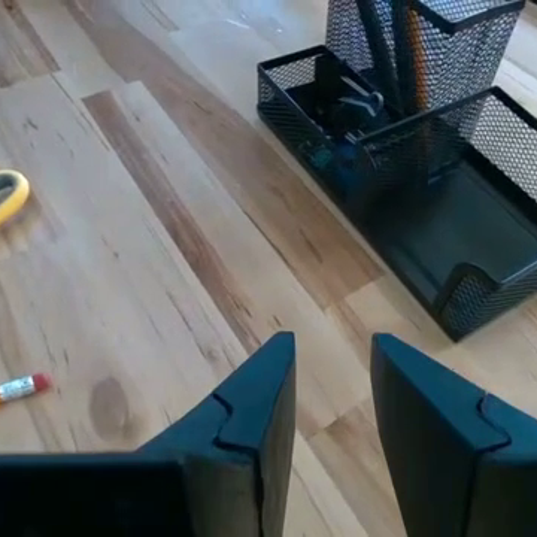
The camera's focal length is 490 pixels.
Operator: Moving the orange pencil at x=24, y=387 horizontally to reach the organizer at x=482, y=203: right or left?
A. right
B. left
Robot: A
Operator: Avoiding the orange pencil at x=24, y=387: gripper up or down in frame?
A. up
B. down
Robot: A
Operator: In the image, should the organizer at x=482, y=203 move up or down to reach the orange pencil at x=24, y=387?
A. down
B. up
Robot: A
